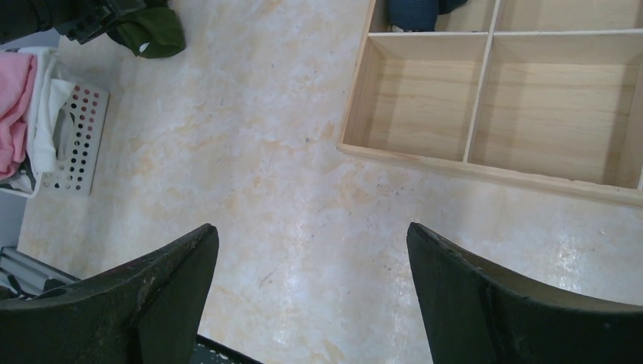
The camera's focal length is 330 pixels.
The surface at (156, 179) and the surface at (461, 323) differ in depth, and the closer of them is the surface at (461, 323).
The surface at (413, 204) and the surface at (500, 40) differ in depth, and the closer of them is the surface at (500, 40).
The surface at (398, 343) and the surface at (230, 130) differ in depth, and the closer of them is the surface at (398, 343).
The direct distance between the surface at (230, 130) and the surface at (398, 343) works out to 328 mm.
The estimated depth of the surface at (92, 94) from the camera is 553 mm.
Measured in 3D, the distance from the surface at (413, 204) to the surface at (461, 323) is 237 mm.
Taking depth into account, the surface at (92, 94) and the surface at (500, 40) are 611 mm apart.
